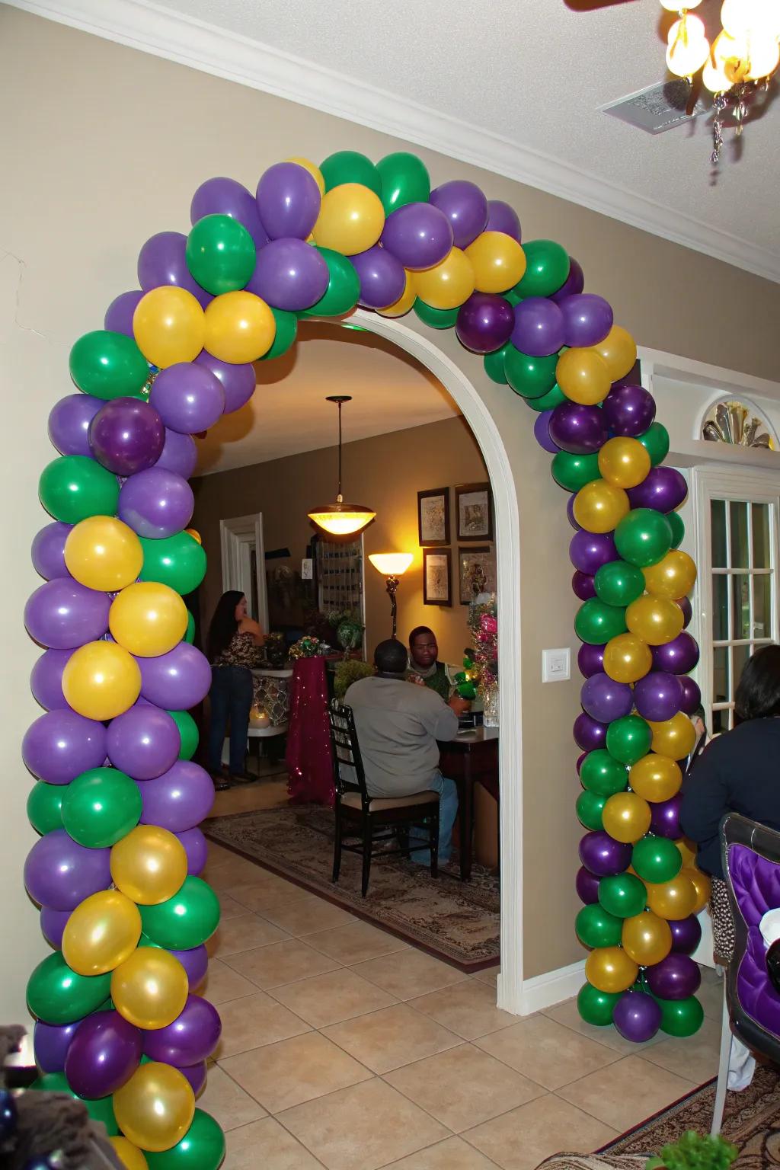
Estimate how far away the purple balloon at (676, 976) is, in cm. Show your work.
Edge pixels: (645, 976), (701, 976)
Physical size ≈ 18.9 cm
Size in the image = 701 − 645 = 56 px
Focal length ≈ 910 px
Distance from the camera = focal length × physical size ÷ size in the image = 910 × 18.9 ÷ 56 = 307.1 cm
